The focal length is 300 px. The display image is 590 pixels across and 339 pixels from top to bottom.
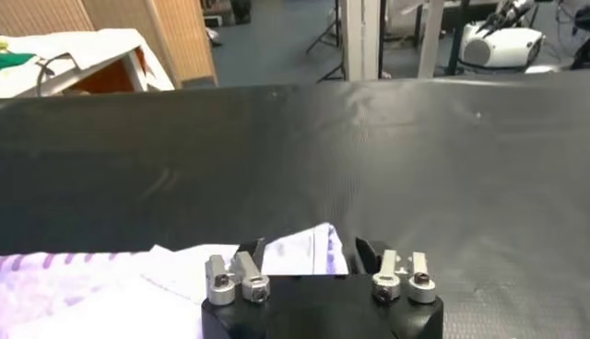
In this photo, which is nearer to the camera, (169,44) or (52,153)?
(52,153)

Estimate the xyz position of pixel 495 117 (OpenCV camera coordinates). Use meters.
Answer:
(0.241, -0.070, 0.365)

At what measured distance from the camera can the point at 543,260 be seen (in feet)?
0.711

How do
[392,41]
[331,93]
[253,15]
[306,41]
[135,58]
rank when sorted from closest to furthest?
[331,93] < [135,58] < [392,41] < [306,41] < [253,15]

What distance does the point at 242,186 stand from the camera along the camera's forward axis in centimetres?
31.8

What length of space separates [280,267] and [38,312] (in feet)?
0.592

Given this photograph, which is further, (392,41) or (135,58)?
(392,41)

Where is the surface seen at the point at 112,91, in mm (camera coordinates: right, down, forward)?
(-752, -339, 1222)

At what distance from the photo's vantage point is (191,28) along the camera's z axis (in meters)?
2.324

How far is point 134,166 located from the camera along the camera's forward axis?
0.370m

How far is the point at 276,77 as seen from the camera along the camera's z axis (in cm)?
268.9

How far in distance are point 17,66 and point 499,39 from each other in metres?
2.696

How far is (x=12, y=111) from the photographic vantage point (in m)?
0.550

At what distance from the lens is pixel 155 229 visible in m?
0.282

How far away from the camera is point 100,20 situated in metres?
1.963

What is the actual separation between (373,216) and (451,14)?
2.945 m

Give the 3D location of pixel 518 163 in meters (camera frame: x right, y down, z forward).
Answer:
(0.220, -0.011, 0.298)

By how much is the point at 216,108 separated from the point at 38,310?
326 millimetres

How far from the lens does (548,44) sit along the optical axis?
2562mm

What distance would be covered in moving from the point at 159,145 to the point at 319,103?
0.745ft

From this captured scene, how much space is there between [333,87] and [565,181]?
12.40 inches

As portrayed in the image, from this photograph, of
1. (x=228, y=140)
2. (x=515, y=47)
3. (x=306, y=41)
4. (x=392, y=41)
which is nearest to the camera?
(x=228, y=140)

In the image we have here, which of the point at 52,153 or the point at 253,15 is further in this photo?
the point at 253,15
